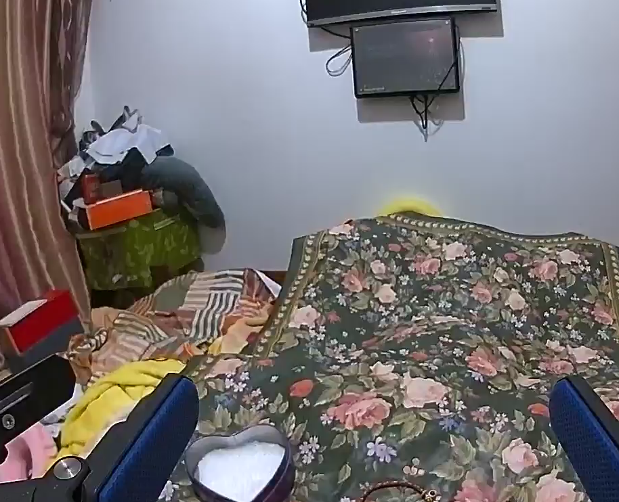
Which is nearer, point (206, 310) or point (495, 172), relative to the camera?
point (206, 310)

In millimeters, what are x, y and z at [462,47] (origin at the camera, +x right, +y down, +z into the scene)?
(552, -778, 1367)

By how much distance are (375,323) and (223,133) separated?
1.378 m

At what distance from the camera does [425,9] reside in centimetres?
131.2

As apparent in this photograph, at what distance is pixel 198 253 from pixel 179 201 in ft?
1.014

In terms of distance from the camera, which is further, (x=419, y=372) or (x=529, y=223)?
(x=529, y=223)

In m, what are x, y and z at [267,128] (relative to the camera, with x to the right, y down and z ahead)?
(-0.192, -0.527, 1.762)

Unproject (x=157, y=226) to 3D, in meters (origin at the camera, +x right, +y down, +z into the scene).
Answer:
(-0.664, -0.106, 1.739)

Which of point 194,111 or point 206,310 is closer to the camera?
point 206,310

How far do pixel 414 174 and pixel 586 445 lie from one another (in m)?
1.603

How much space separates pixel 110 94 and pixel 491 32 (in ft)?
6.225

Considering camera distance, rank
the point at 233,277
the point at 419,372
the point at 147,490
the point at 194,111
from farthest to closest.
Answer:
the point at 194,111 > the point at 233,277 > the point at 419,372 > the point at 147,490

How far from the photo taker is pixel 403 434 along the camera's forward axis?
35.9 centimetres

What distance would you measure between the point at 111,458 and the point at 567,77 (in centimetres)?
168.7

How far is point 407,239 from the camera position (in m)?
0.929

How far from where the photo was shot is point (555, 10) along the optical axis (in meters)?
1.180

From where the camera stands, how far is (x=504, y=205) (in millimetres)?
1506

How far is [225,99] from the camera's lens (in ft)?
5.862

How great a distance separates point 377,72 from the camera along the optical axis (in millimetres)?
1447

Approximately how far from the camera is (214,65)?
175.6 cm

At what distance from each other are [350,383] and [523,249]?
1.927 feet

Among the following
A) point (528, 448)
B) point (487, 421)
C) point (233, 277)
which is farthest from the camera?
point (233, 277)

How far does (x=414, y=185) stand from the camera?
5.305 feet
